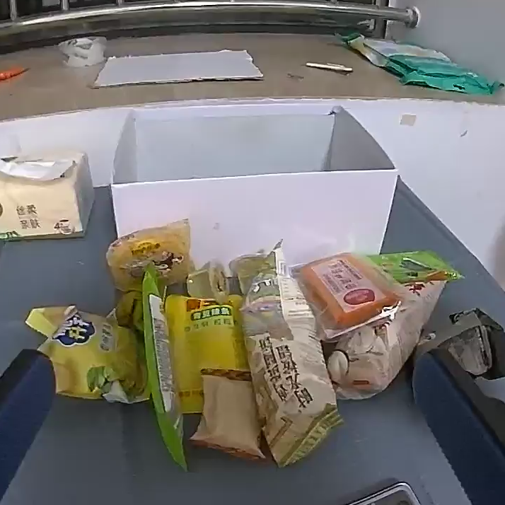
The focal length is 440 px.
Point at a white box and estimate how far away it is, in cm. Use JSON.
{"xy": [326, 159], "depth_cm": 62.3}
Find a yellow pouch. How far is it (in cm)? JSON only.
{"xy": [95, 353], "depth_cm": 30.1}
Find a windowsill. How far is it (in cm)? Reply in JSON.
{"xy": [51, 85], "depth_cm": 65.3}
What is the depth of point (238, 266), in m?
0.442
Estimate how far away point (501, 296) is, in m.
0.437
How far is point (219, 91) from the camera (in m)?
0.613
